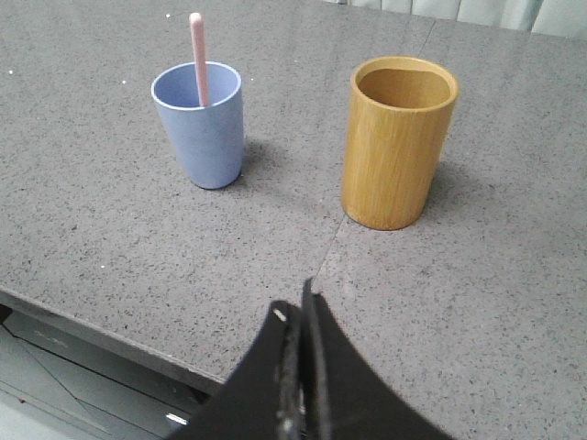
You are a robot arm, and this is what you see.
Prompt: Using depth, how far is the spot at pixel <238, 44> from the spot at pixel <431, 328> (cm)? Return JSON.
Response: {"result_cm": 50.2}

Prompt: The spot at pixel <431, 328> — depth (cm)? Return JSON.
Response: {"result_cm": 35.0}

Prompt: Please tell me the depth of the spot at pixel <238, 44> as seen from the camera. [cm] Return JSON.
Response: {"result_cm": 67.2}

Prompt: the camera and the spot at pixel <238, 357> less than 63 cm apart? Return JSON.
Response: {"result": true}

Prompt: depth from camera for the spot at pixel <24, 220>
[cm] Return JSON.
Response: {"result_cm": 43.6}

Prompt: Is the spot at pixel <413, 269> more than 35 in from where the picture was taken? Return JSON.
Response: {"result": false}

